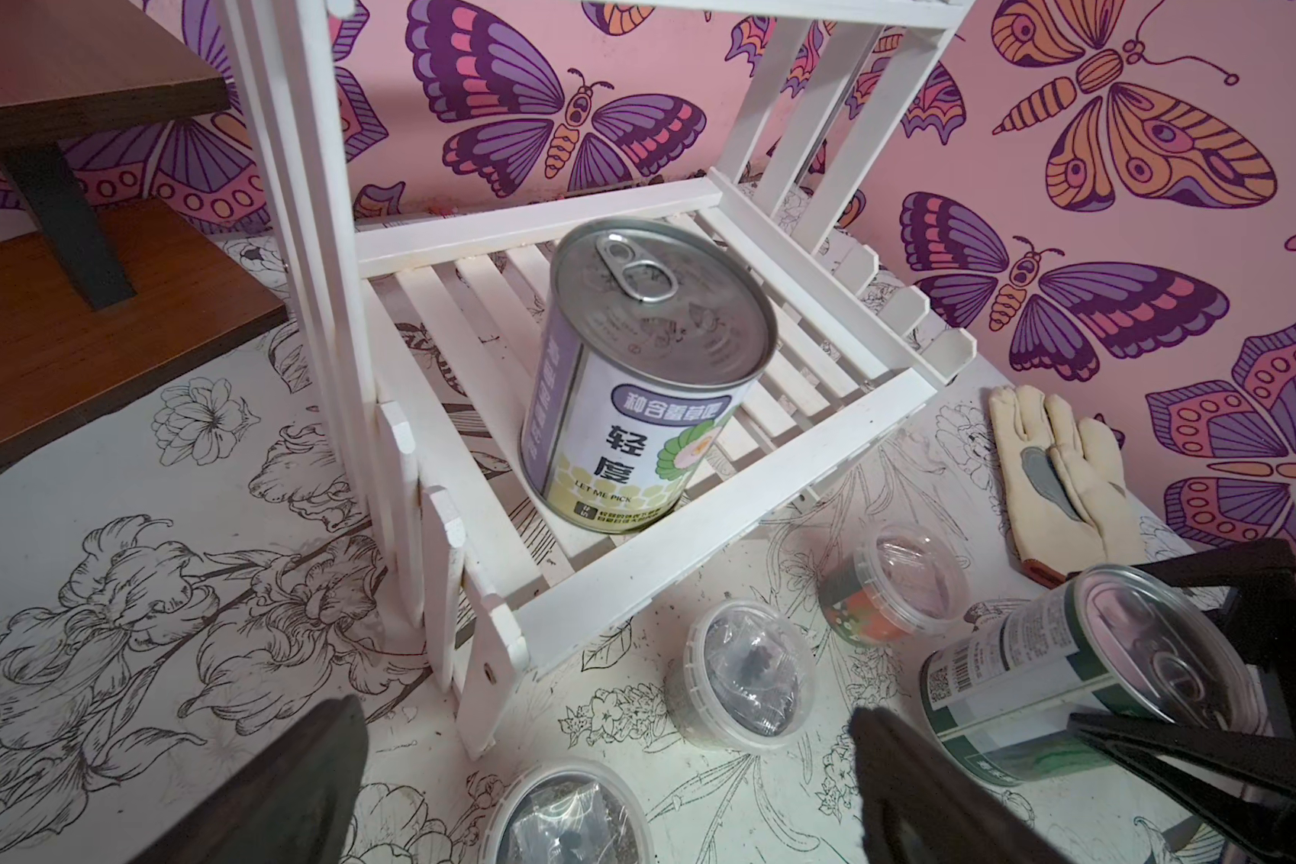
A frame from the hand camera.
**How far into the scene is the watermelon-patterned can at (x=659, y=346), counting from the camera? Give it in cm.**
about 15.1 cm

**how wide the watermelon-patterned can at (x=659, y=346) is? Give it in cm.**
about 6.4 cm

